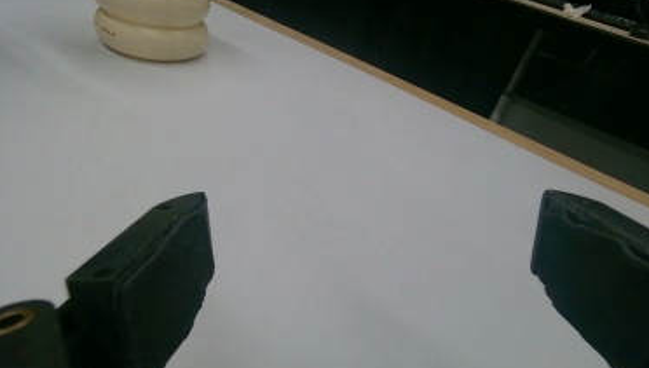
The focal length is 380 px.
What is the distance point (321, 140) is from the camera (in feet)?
1.033

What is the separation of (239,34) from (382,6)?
3.787 ft

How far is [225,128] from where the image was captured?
297 millimetres

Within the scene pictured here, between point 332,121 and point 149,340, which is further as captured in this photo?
point 332,121

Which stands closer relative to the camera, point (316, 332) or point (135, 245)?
point (135, 245)

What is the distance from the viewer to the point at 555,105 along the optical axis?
1521 millimetres

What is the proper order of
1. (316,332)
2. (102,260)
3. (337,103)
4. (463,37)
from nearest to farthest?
1. (102,260)
2. (316,332)
3. (337,103)
4. (463,37)

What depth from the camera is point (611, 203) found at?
0.331 metres

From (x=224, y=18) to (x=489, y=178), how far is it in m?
0.423

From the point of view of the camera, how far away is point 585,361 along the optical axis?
0.187m

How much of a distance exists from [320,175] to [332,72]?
0.223m

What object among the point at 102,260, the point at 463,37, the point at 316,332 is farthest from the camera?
the point at 463,37

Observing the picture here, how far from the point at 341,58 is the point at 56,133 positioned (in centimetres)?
40.7

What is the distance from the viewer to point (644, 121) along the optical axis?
1.378m

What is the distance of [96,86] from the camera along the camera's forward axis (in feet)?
1.000

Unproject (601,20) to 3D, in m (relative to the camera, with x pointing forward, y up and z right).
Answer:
(1.084, 0.487, 0.820)

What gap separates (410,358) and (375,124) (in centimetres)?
23.7

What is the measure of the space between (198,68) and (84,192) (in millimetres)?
205

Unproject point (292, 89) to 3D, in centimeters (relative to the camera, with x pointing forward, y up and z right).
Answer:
(38.7, 9.6, -3.2)

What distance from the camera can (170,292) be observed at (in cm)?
7.4

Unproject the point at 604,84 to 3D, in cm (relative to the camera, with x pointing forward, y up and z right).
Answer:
(141.6, 38.6, 108.5)

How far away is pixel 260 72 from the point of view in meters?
0.405

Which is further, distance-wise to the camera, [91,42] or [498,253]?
[91,42]
